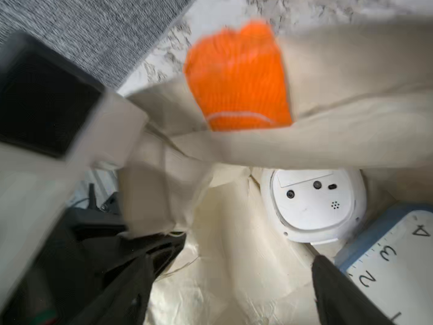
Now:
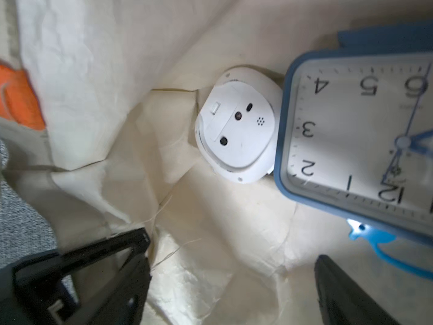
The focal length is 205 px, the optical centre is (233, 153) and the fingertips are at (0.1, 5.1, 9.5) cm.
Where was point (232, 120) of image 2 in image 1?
[309, 183]
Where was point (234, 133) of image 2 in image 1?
[304, 195]
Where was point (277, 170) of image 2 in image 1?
[338, 261]
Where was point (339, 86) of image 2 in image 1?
out of view
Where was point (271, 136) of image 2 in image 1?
[337, 223]
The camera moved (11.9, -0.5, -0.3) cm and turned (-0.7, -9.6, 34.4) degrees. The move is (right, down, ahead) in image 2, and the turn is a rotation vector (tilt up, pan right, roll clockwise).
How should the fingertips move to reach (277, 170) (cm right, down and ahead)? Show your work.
In image 1: (338, 261)
Lens distortion: small
With the camera's turn undone = (338, 261) rotated by (0.7, 9.6, -34.4) degrees = (434, 173)
Parallax in x = 434 - 277 = 157 px
Pixels from centre = 434 - 233 = 201 px
Depth = (focal length × move right - pixels from centre × move ahead) / parallax = (205 × 11.9 - 201 × (-0.3)) / 157 = (2439.5 - (-60.3)) / 157 = 2499.8 / 157 = 15.9 cm
Right of the camera = (x - centre x) × depth / focal length = (277 - 233) × 15.9 / 205 = 3.4 cm
Down from the camera = (y - centre y) × depth / focal length = (170 - 153) × 15.9 / 205 = 1.3 cm
From the fingertips = (right, down, depth) - fingertips = (3.4, 1.3, 15.9) - (0.1, 5.1, 9.5) = (3.3, -3.8, 6.4) cm
Between the fingers? no
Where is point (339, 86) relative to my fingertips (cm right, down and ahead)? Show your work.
In image 1: out of view, so can't triangulate
Depth ≈ 12.4 cm
Right of the camera ≈ 6.4 cm
Down from the camera ≈ -3.8 cm
From the fingertips = (right, down, depth) - fingertips = (6.4, -3.8, 12.4) - (0.1, 5.1, 9.5) = (6.3, -8.9, 2.9) cm
Between the fingers? no
